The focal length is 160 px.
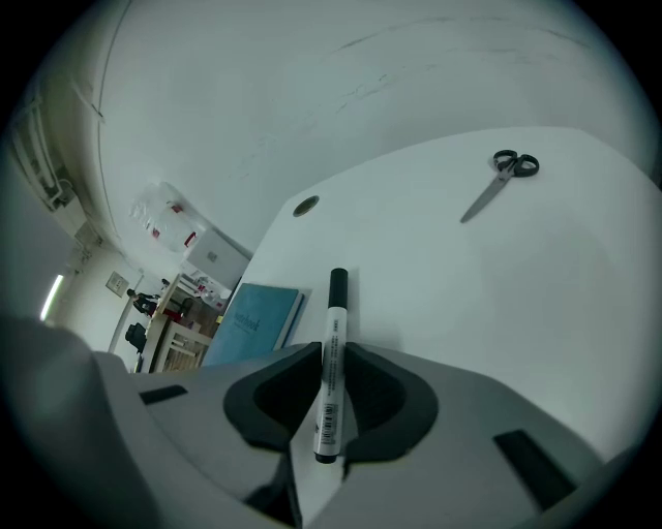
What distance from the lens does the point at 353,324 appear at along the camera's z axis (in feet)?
0.400

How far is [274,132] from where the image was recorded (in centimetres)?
44.0

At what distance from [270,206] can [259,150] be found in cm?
26.3

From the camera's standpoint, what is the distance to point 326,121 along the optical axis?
39.8 centimetres

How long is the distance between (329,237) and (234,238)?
1005 mm

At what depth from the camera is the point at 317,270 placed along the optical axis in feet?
0.605

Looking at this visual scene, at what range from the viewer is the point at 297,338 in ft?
0.458

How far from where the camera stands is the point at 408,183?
199mm

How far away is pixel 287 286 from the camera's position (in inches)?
7.65

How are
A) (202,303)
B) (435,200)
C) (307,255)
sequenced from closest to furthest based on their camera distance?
(435,200) → (307,255) → (202,303)

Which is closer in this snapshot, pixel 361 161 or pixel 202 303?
pixel 361 161

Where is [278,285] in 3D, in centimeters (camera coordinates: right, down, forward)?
(-7.4, 2.8, 20.4)

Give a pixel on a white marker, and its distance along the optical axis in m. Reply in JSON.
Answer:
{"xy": [334, 350], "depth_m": 0.110}

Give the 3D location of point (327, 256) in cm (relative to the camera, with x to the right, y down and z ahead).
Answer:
(-0.8, -1.0, 18.9)

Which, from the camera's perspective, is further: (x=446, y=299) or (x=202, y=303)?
(x=202, y=303)

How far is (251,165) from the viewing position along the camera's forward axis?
1.801 feet

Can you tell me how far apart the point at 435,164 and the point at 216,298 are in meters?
1.957

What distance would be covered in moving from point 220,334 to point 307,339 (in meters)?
0.160
